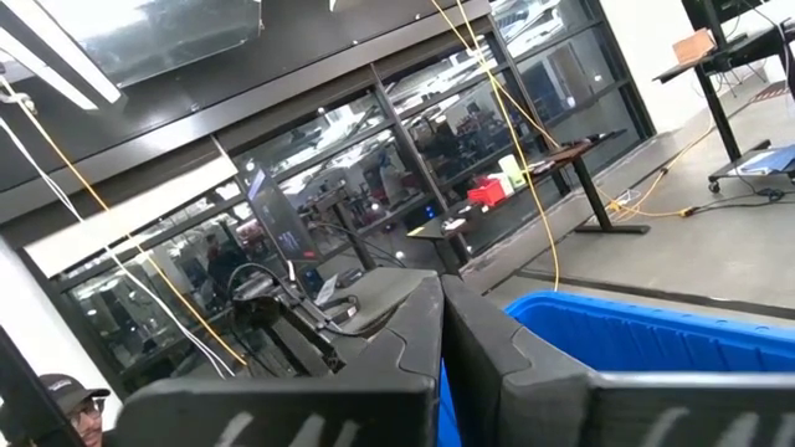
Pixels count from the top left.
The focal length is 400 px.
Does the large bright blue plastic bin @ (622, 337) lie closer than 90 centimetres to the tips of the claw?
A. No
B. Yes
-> B.
